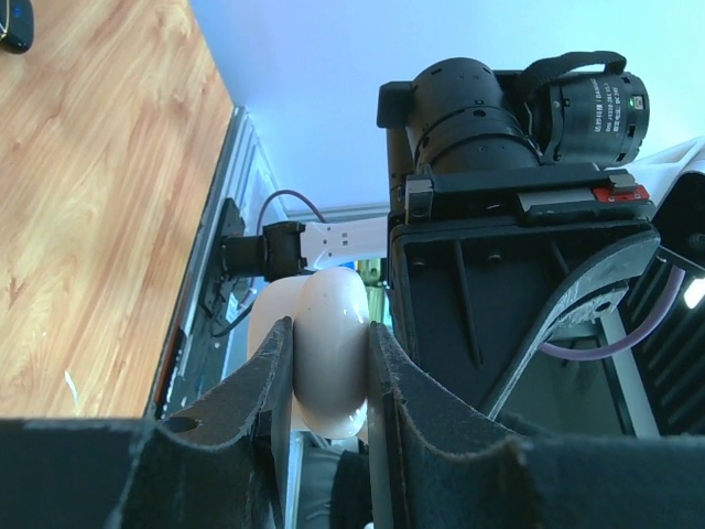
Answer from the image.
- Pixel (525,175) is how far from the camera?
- 18.8 cm
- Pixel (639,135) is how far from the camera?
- 25.5 cm
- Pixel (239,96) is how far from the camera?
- 84.5 cm
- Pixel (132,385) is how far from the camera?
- 48.2 cm
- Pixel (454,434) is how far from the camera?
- 7.1 cm
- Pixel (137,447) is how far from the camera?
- 3.3 cm
